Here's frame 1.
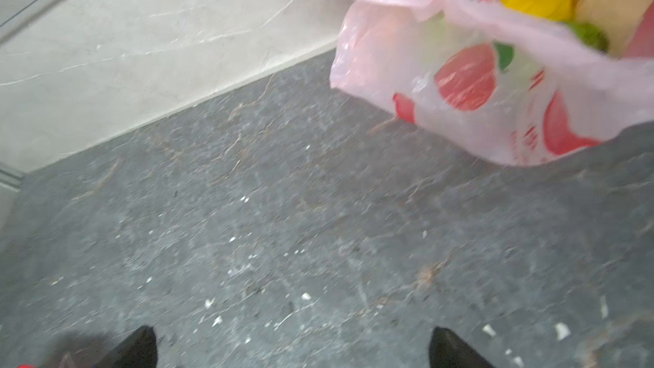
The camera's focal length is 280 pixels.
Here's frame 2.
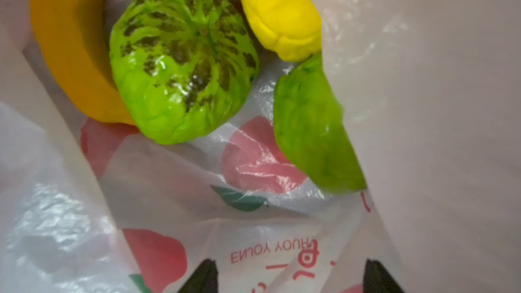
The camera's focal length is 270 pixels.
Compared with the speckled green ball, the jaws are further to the right in the image.
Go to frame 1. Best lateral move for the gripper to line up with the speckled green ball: right.
